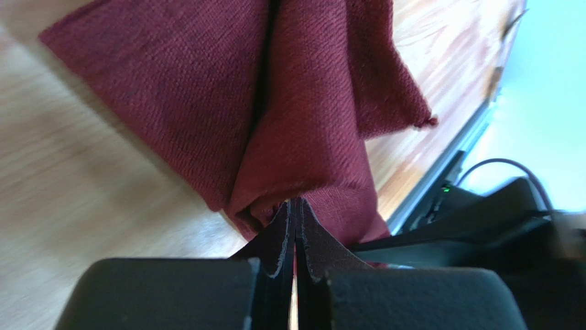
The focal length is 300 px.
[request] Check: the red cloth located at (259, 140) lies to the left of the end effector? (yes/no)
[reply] yes
